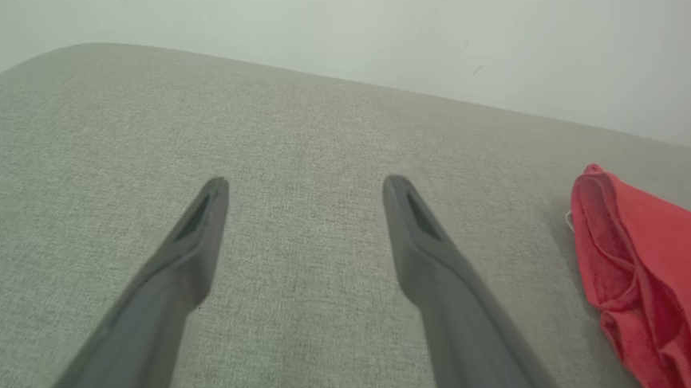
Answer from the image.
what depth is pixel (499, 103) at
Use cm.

67.5 centimeters

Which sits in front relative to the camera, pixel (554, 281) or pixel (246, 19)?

Pixel (554, 281)

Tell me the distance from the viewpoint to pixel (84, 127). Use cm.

26.9 centimeters

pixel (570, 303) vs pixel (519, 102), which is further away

Pixel (519, 102)

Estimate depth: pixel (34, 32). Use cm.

55.3 centimeters

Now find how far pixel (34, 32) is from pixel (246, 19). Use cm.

35.3 centimeters

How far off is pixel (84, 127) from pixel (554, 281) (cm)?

34.0 centimeters

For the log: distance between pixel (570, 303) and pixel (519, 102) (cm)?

51.1 centimeters

